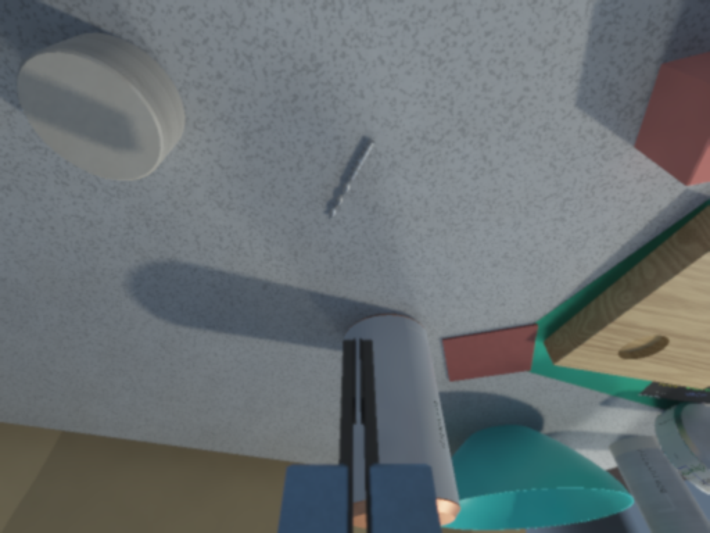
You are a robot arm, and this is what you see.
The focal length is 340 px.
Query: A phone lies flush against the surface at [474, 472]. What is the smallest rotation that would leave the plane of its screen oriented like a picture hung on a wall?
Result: 33 degrees
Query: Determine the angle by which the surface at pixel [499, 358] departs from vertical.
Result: 90 degrees
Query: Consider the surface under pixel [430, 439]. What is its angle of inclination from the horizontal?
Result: 90 degrees
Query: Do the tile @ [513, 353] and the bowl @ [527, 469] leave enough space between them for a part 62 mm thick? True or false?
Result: true
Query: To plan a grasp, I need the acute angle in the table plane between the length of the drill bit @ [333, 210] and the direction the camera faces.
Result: 28 degrees
